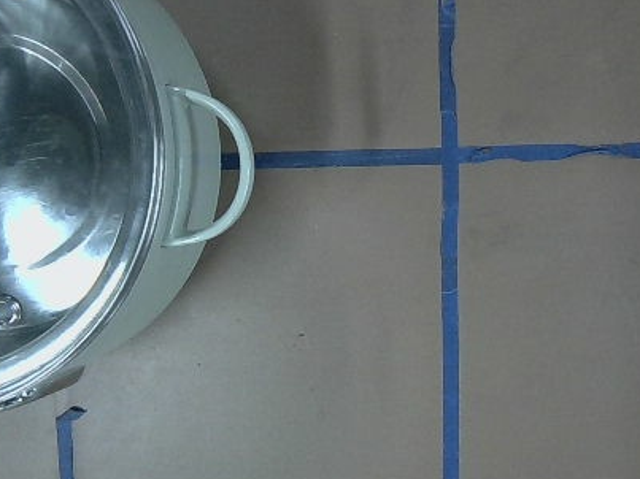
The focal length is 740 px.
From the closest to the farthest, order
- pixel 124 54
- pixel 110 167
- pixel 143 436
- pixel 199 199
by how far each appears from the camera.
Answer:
pixel 124 54 < pixel 199 199 < pixel 110 167 < pixel 143 436

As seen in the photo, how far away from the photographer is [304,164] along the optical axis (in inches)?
17.84

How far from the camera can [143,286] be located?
34.7 cm

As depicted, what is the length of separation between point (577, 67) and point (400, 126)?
0.364 ft

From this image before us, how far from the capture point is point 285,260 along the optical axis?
45.9cm

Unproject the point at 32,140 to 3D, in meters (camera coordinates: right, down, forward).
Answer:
(-0.160, -0.055, 0.422)

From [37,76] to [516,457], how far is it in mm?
364

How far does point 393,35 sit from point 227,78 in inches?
4.03

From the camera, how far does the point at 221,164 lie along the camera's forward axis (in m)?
0.454

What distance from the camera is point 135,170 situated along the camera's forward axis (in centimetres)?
33.5

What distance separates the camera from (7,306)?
38.2cm

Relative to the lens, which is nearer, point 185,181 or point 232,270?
point 185,181

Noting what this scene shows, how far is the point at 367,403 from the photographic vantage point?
46.4cm

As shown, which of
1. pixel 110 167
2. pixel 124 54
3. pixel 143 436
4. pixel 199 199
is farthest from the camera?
pixel 143 436

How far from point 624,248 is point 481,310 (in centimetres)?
9.6

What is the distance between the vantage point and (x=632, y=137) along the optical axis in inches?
17.33

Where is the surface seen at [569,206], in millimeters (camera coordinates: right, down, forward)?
(153, -20, 446)

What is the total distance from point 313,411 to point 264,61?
0.219m

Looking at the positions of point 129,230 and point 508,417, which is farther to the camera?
point 508,417

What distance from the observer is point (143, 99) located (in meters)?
0.326

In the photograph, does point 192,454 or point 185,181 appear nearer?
point 185,181

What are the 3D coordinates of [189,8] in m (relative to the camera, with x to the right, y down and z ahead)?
(-0.077, -0.137, 0.449)

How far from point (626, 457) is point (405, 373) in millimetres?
151
